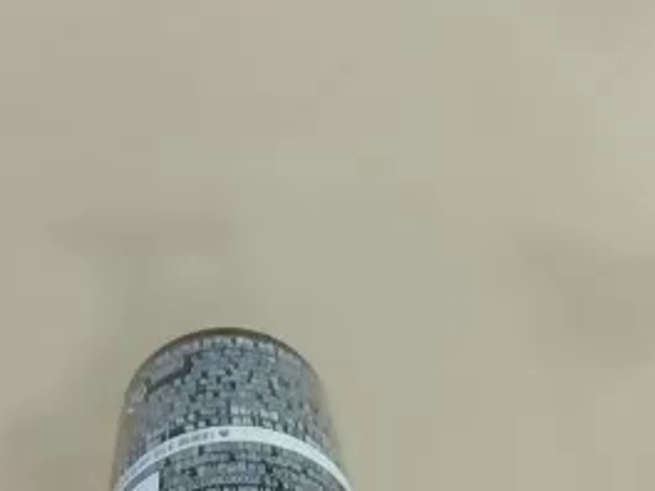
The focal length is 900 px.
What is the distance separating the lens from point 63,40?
43.6 centimetres

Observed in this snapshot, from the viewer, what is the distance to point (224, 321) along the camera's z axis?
445mm

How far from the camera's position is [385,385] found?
1.525 ft

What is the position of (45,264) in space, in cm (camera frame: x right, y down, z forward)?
(-13.6, 0.8, 42.4)

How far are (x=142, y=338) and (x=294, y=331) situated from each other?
0.077 meters

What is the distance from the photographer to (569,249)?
19.72 inches

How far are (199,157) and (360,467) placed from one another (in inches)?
7.07

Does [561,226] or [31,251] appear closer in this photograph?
[31,251]

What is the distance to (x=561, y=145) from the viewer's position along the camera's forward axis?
50.5cm

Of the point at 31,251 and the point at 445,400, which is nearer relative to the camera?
the point at 31,251

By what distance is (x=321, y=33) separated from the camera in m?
0.473

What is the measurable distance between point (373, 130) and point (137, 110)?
0.404 feet

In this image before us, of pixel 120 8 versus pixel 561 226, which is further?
pixel 561 226

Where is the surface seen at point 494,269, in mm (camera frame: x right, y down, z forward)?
(92, 12, 487)

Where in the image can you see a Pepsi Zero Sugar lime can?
[222,482]

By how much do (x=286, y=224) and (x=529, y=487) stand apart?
19.8 cm

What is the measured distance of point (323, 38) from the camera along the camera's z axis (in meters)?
0.473

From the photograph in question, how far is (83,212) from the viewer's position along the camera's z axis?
1.414ft
